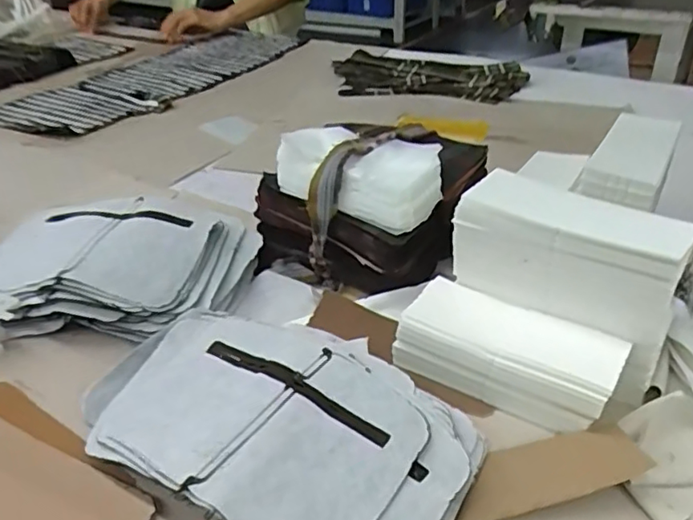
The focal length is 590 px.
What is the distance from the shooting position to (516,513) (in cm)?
34.7

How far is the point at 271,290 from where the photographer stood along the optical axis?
540 millimetres

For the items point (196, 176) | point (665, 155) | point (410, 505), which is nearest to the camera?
point (410, 505)

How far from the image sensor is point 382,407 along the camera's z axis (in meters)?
0.38

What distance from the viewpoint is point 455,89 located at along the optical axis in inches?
42.66

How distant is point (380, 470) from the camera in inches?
13.51

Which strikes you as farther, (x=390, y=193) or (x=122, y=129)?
(x=122, y=129)

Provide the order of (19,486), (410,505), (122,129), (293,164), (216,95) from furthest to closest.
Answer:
(216,95) > (122,129) > (293,164) > (19,486) > (410,505)

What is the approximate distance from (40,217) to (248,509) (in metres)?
0.41

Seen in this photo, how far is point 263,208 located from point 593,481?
37.3 cm

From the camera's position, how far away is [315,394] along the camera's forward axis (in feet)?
1.25

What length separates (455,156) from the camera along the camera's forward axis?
568 millimetres

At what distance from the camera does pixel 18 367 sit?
18.72 inches

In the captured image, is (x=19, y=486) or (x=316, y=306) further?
(x=316, y=306)

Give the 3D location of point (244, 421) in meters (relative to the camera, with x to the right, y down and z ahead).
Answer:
(-0.063, 0.099, 0.360)

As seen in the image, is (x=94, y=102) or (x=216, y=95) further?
(x=216, y=95)

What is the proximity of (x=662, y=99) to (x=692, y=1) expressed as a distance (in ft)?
1.76

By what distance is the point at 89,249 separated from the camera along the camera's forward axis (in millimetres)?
514

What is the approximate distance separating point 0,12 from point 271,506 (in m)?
1.63

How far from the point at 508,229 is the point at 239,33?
1.49 metres

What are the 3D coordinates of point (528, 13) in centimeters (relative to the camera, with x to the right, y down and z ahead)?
(34.9, -47.2, 112.7)

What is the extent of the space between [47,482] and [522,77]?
3.315 ft

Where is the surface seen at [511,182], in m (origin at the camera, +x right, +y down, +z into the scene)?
(0.126, -0.059, 0.450)
